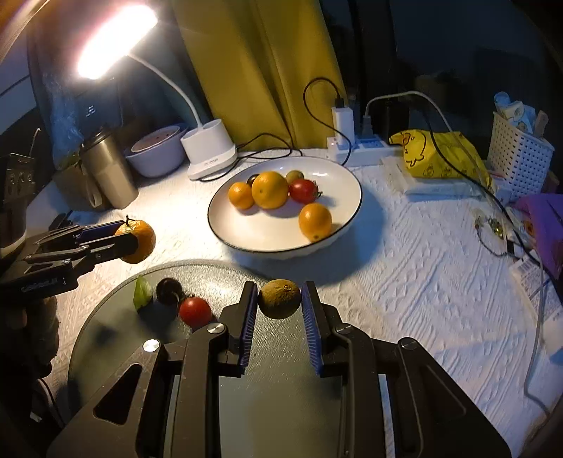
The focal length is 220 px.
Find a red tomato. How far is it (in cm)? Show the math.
Pixel: (303, 190)
Endpoints: (289, 185), (317, 196)
Span in the image = sqrt((317 - 289)^2 + (196 - 185)^2) = 30 px
Physical span ≈ 3.6 cm
Depth = focal length * physical span / span in the image = 220 * 3.6 / 30 = 26.4 cm
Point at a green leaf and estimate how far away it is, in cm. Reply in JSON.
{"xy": [143, 292], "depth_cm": 20.2}
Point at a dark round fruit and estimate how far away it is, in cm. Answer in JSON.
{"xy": [169, 291], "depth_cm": 17.9}
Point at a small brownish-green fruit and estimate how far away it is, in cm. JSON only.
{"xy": [280, 298], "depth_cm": 11.5}
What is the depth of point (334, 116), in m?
0.29
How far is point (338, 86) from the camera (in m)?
0.28
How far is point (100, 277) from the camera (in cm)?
23.5
